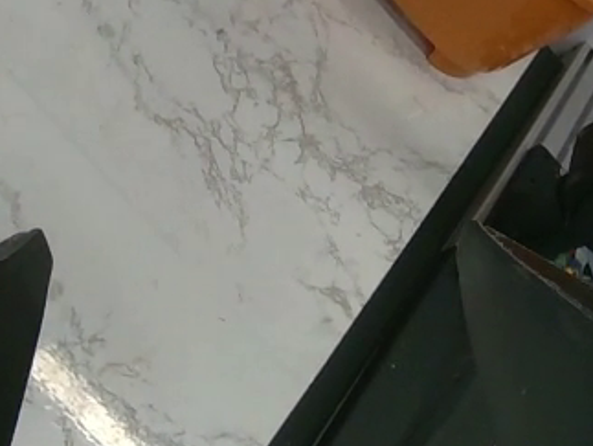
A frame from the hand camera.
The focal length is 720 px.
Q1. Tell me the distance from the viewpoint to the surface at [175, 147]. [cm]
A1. Roughly 51.0 centimeters.

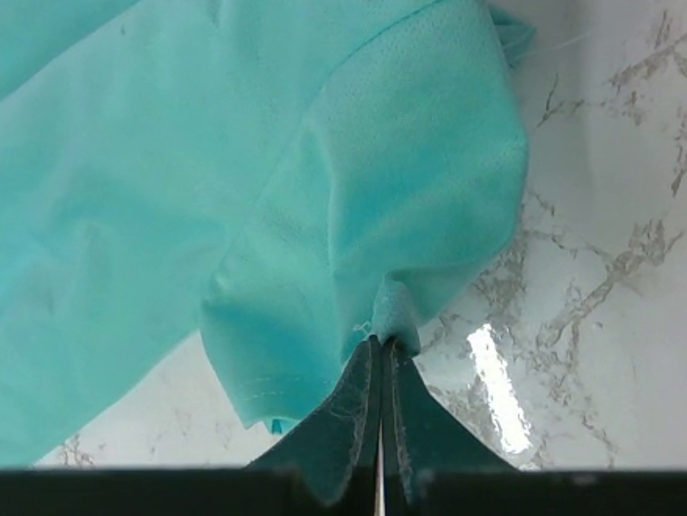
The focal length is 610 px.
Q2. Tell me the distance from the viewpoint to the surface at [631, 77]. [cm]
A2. Roughly 18.2 centimeters.

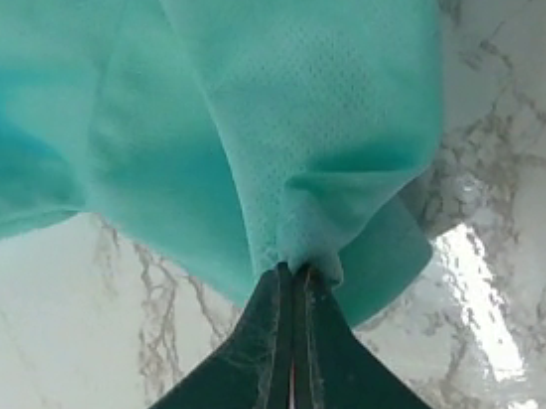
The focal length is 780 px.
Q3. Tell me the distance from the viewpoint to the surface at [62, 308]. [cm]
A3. Roughly 26.7 centimeters.

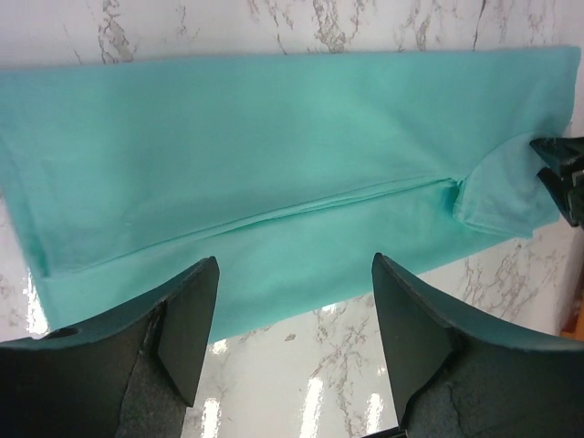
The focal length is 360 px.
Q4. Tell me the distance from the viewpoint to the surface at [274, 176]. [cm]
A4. Roughly 28.8 centimeters.

